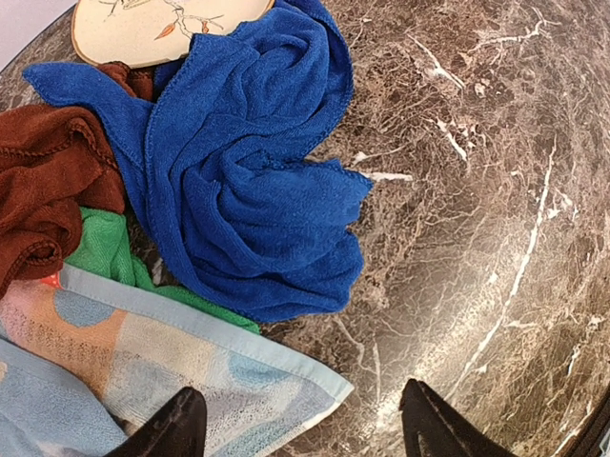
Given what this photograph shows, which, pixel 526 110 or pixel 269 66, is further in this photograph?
pixel 526 110

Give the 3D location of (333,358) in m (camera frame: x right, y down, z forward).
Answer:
(0.024, 0.086, 0.206)

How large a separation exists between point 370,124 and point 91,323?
0.235 m

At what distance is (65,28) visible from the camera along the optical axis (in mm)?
238

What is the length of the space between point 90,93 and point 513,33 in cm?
41.5

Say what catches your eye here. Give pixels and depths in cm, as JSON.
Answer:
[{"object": "brown towel", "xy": [48, 181], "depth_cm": 15.0}, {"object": "floral drawing", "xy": [144, 23], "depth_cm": 22.9}, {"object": "crumpled royal blue towel", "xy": [247, 181], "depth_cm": 18.0}, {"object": "green towel", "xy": [104, 247], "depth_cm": 17.7}]

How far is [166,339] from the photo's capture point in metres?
0.179

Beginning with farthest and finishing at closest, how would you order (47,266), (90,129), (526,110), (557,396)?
(526,110)
(557,396)
(90,129)
(47,266)

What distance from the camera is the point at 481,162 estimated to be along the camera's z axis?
0.236 m

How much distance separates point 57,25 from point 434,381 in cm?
49.0

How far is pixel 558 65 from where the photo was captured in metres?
0.267

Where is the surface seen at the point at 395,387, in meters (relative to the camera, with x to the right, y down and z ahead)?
(0.069, 0.110, 0.204)

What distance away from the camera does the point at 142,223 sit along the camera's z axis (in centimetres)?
19.7

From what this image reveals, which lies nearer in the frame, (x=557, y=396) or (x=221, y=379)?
(x=221, y=379)

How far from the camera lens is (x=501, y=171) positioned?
236 mm

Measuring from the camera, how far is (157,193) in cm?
18.1

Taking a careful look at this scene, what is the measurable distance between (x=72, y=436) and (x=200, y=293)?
0.430 ft

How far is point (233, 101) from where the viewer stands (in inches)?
8.48
